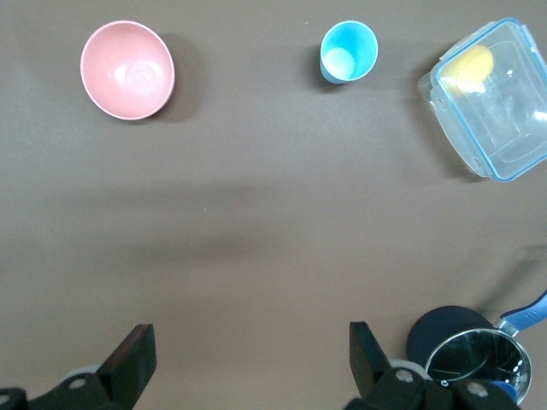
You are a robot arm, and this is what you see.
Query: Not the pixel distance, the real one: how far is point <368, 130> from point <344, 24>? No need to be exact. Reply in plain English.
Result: Roughly 6 inches.
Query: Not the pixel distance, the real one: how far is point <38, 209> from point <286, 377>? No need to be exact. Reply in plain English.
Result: Roughly 21 inches.
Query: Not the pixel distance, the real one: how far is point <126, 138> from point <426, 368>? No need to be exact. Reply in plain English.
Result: Roughly 24 inches.
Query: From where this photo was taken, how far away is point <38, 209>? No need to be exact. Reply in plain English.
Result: Estimated at 22 inches.
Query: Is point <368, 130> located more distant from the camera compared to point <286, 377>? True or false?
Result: False.
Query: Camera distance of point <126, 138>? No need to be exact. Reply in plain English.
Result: 21 inches.
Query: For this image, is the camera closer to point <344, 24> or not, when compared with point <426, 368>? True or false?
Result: True.
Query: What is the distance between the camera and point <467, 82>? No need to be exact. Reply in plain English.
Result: The camera is 18 inches from point <467, 82>.
